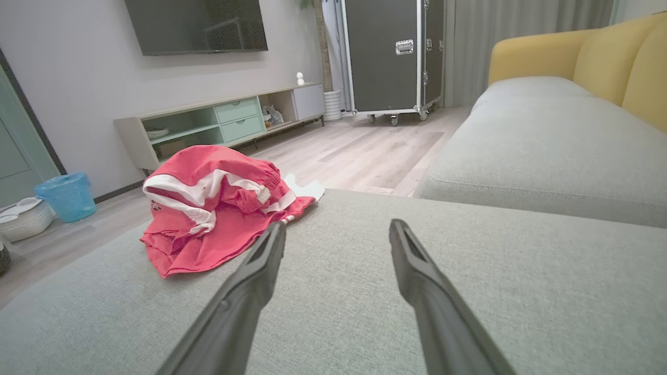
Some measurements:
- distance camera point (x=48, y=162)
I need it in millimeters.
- Estimated at 1507 mm.
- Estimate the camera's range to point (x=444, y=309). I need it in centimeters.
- That's 6.4 cm.
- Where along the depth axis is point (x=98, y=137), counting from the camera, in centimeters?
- 168.7 cm or so.
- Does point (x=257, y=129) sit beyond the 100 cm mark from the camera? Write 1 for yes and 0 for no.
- 1
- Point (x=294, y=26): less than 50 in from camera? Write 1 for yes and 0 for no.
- 0
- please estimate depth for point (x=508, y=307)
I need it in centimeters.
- Roughly 20.2 cm from the viewpoint.
